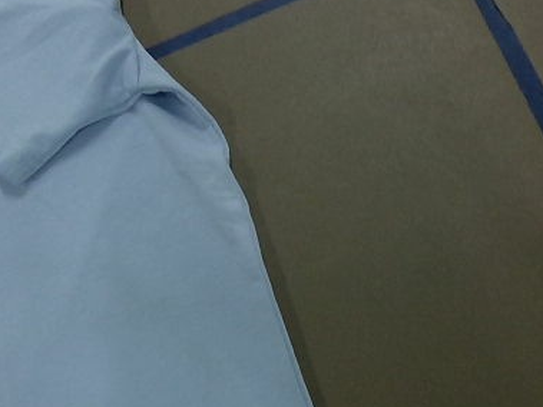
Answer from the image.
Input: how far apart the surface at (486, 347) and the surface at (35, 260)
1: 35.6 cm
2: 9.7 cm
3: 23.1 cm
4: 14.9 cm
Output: 3
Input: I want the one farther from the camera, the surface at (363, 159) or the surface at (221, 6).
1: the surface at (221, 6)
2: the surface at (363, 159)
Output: 1
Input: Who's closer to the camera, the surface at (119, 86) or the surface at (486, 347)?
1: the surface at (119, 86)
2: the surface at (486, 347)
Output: 2
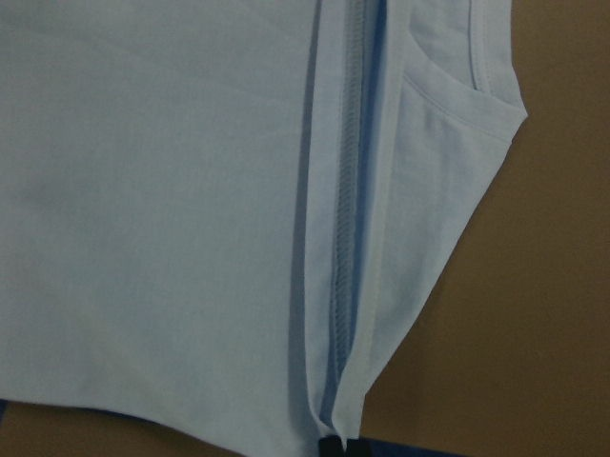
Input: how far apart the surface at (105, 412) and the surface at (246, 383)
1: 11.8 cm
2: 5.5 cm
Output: 2
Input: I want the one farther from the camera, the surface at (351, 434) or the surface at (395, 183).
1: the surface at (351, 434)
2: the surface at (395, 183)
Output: 2
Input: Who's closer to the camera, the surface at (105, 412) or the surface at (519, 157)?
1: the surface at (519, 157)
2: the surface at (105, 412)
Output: 2
